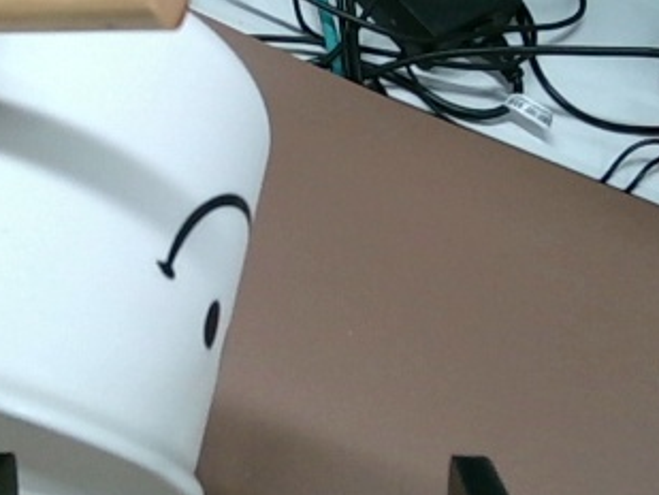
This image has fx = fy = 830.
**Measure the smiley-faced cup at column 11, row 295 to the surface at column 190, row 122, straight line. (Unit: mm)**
46

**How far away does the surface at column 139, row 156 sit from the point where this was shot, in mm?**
139

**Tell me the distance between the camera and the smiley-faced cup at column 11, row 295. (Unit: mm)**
122

